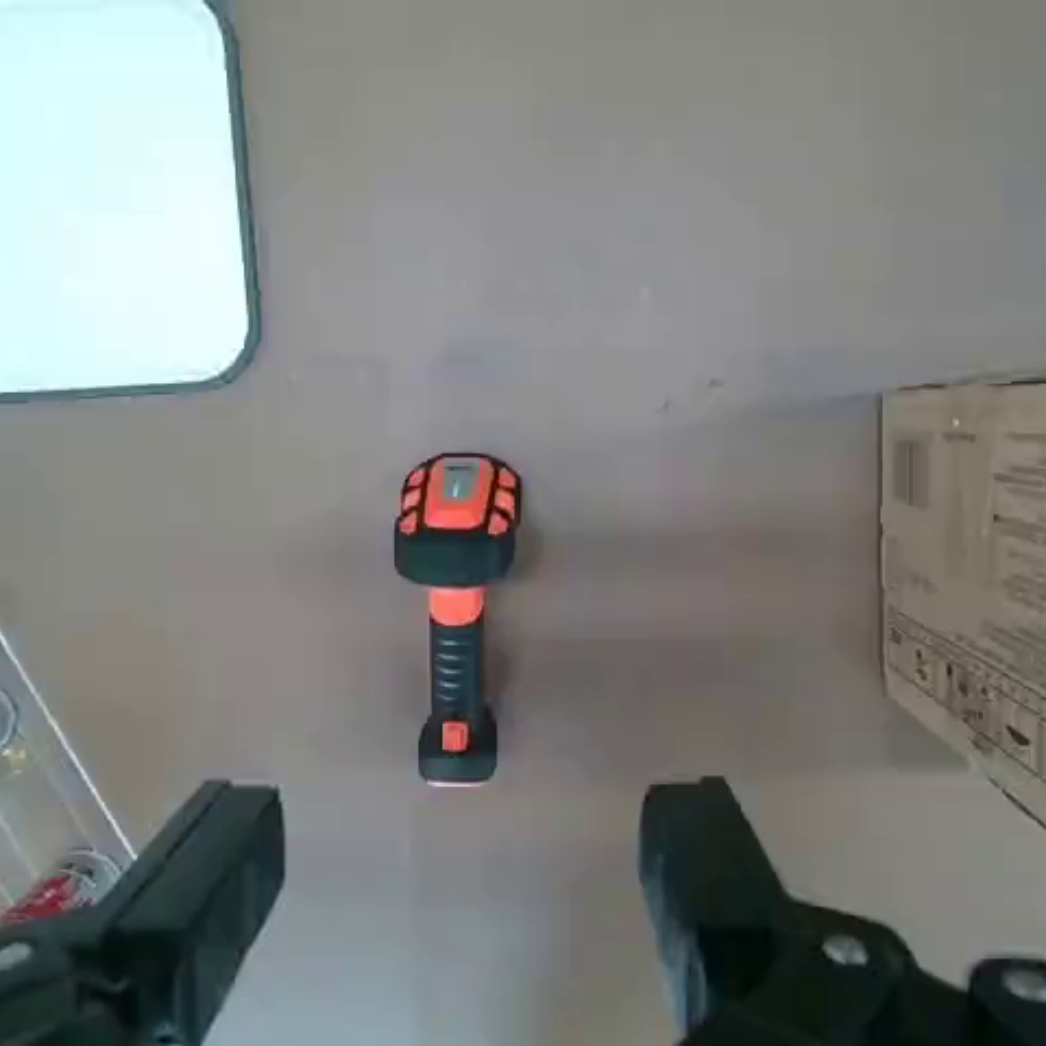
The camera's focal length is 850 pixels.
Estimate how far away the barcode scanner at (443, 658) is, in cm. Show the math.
Real size ≈ 20.0 cm
Edge pixels: (431, 783), (464, 454)
Size in the image = √((464 − 431)² + (783 − 454)²) = 331 px
Distance from the camera = focal length × real size / size in the image = 850 × 20.0 / 331 = 51.4 cm
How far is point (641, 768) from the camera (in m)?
0.568
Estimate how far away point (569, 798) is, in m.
0.572
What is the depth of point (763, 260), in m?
0.521
